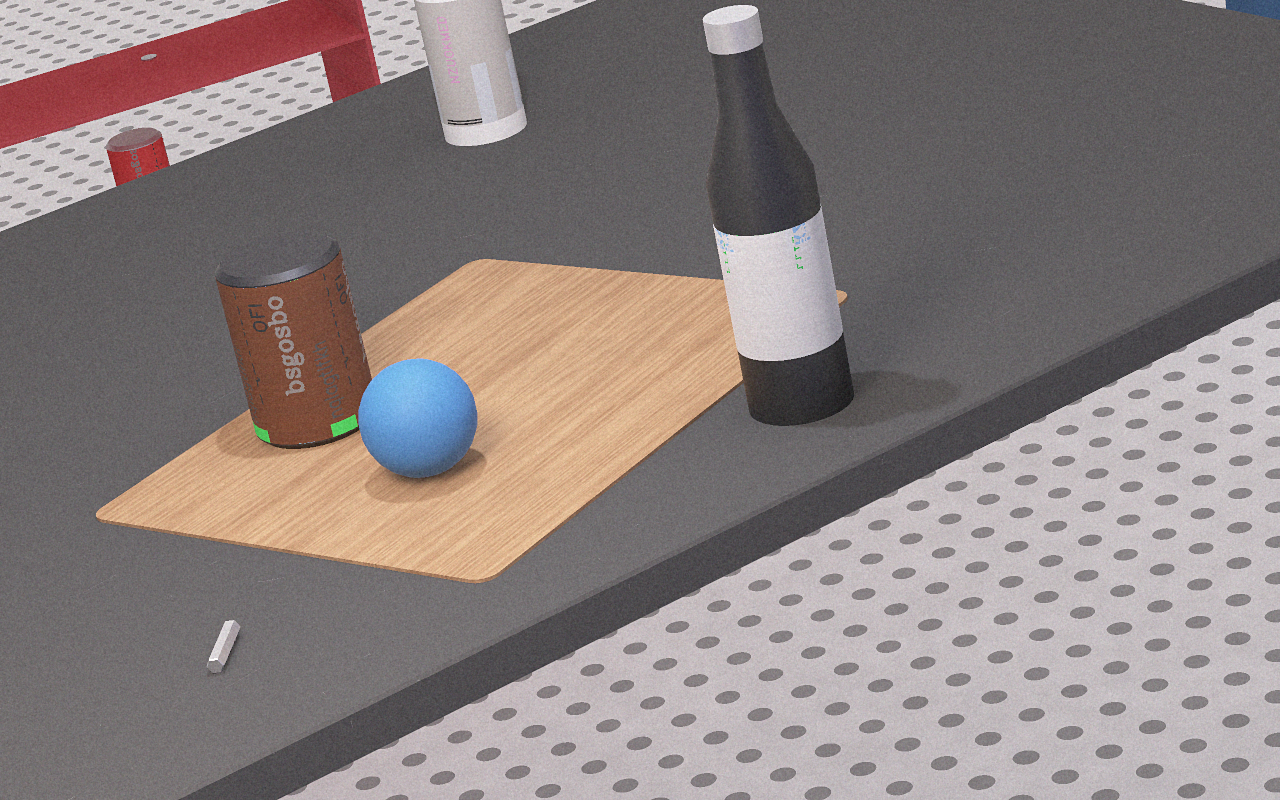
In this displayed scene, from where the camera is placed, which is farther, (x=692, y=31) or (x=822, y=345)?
(x=692, y=31)

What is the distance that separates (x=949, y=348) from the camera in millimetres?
1868

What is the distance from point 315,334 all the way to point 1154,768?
1442 mm

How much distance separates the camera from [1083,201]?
203.4 centimetres

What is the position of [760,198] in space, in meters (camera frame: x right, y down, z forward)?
(0.065, -0.108, 1.758)

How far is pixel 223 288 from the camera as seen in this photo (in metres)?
1.877

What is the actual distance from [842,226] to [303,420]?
389 mm

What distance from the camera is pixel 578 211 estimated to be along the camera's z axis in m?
2.186

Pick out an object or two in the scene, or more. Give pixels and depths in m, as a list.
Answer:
- bottle (771, 238): 1.767 m
- can (295, 338): 1.873 m

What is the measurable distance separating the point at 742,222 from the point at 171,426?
1.365 ft

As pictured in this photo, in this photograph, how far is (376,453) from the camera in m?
1.814

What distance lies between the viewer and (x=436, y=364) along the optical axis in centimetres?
182.0

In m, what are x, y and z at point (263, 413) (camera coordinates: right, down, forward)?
(-0.219, 0.008, 1.902)

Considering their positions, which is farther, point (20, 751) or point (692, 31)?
point (692, 31)

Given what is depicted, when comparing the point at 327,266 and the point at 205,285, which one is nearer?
the point at 327,266

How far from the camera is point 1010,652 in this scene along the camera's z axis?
334.3 cm

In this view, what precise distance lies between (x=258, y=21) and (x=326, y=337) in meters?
2.052

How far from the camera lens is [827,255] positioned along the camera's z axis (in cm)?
179.4
